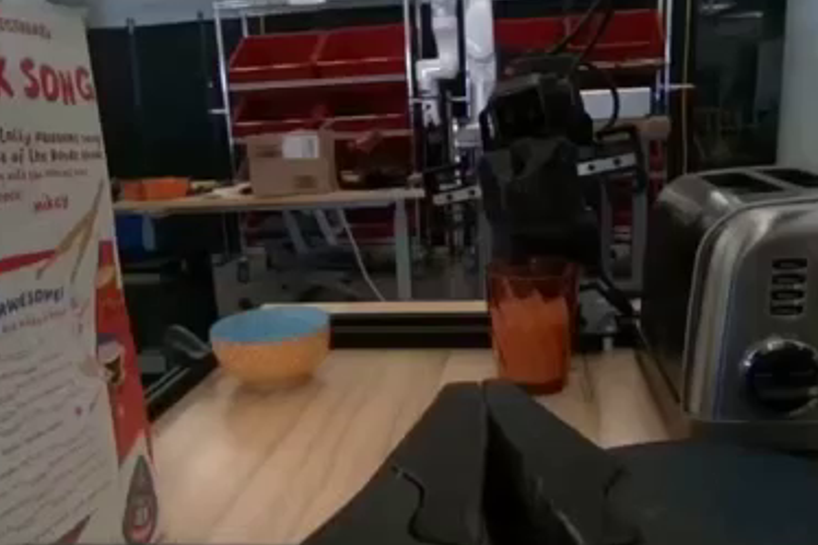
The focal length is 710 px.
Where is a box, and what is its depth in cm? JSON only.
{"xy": [287, 156], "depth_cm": 305.8}
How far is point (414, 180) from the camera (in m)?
3.098
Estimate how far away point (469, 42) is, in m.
2.673
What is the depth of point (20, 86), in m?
0.327
